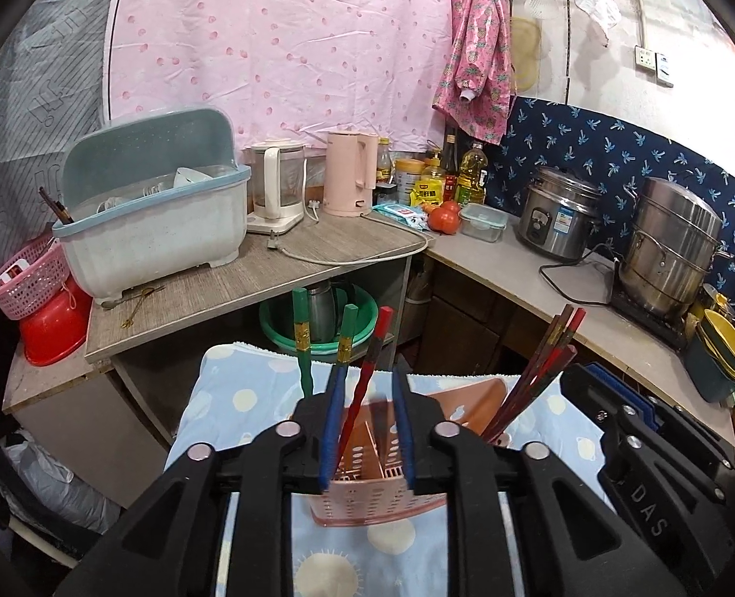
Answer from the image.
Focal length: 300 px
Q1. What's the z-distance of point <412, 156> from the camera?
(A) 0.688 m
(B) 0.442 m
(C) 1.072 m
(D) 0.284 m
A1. C

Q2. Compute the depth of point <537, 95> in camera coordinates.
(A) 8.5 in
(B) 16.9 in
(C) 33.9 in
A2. C

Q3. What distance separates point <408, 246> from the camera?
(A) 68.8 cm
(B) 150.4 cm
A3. A

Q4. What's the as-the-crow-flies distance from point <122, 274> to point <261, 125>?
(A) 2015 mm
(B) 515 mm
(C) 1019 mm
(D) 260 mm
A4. B

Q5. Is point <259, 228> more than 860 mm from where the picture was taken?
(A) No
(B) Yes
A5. A

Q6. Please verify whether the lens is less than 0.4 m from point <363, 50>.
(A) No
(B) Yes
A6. A

